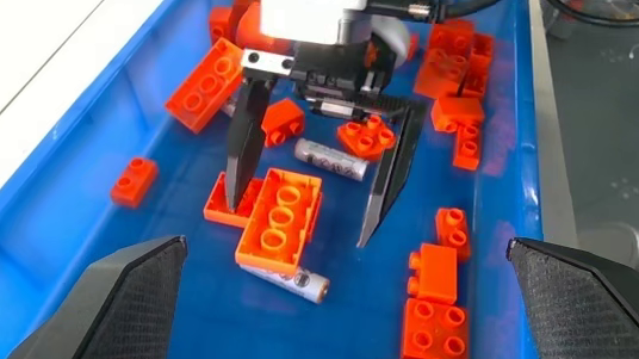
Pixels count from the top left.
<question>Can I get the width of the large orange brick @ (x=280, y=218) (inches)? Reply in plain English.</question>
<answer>It measures about 1.2 in.</answer>
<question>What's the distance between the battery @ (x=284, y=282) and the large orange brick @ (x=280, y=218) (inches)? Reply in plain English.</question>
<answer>Around 1.3 in.</answer>
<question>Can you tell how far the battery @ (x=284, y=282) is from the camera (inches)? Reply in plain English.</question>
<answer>About 9.1 in.</answer>
